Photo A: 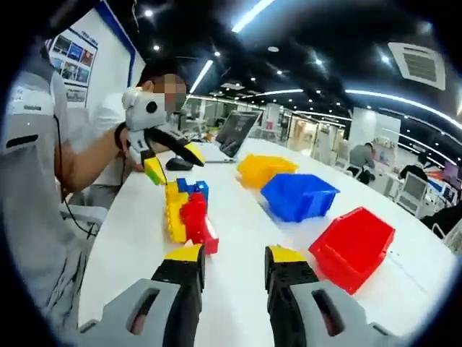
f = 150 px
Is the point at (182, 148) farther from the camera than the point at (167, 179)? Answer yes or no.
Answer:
No.
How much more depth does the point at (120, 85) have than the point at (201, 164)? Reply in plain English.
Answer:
From the camera, the point at (120, 85) is more distant than the point at (201, 164) by 181.3 cm.
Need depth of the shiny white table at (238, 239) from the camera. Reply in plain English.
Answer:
The estimated depth of the shiny white table at (238, 239) from the camera is 25.4 cm.
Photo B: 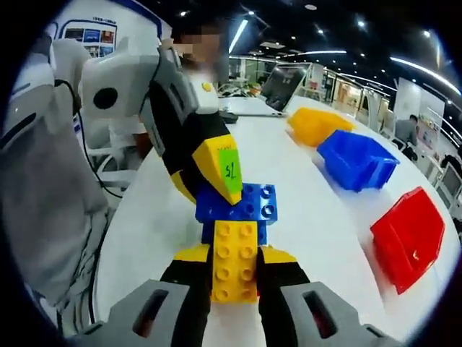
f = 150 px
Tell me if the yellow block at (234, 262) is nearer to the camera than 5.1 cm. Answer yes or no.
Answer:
No.
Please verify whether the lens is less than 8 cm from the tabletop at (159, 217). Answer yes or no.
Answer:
No.
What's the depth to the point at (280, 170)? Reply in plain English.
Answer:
The range from the camera to the point at (280, 170) is 26.8 cm.
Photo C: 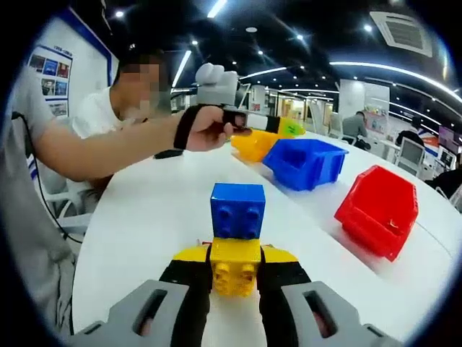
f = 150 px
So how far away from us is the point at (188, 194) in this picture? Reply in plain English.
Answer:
The distance from the camera to the point at (188, 194) comes out to 26.2 cm.
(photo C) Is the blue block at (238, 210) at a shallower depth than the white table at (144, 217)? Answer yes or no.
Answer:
Yes.
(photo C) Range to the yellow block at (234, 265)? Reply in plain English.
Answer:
The yellow block at (234, 265) sits 8.2 cm from the camera.
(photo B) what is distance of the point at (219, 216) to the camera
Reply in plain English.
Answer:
The point at (219, 216) is at a depth of 10.7 cm.
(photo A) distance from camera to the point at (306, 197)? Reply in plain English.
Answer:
The point at (306, 197) is at a depth of 29.2 cm.
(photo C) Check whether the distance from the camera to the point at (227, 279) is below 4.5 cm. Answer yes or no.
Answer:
No.
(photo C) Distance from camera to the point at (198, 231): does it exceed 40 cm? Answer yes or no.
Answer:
No.
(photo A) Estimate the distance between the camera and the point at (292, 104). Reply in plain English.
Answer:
The distance between the lens and the point at (292, 104) is 475.0 cm.
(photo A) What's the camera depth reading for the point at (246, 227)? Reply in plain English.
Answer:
Looking through the camera, the point at (246, 227) is about 28.5 cm away.
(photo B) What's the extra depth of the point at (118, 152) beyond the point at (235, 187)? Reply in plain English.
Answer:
Seen from the camera, the point at (118, 152) lies further off than the point at (235, 187) by about 38.9 cm.
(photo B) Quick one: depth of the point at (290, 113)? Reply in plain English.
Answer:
The camera is separated from the point at (290, 113) by 63.0 cm.
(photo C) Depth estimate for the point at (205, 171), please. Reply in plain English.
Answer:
The depth of the point at (205, 171) is 35.5 cm.
